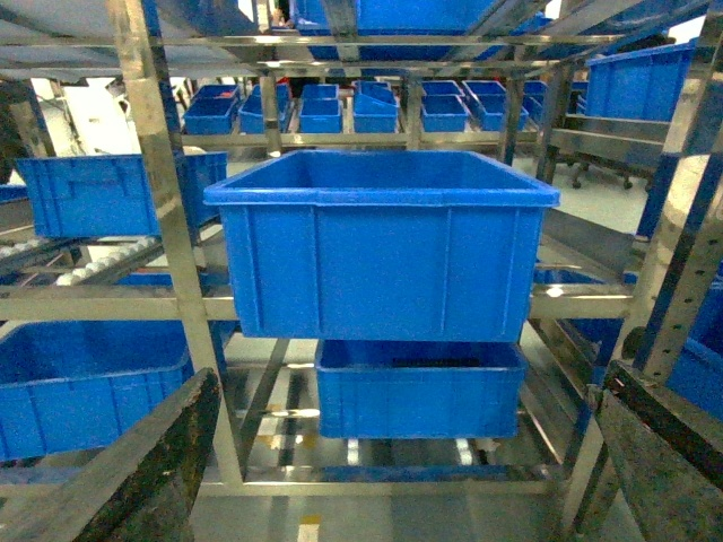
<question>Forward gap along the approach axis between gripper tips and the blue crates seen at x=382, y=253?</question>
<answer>0.340 m.</answer>
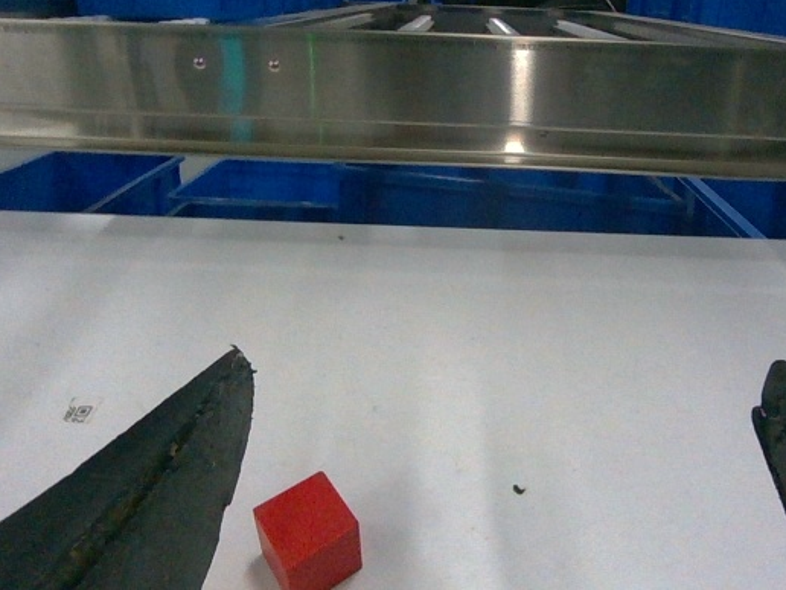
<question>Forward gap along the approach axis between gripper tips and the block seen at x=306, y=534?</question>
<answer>0.086 m.</answer>
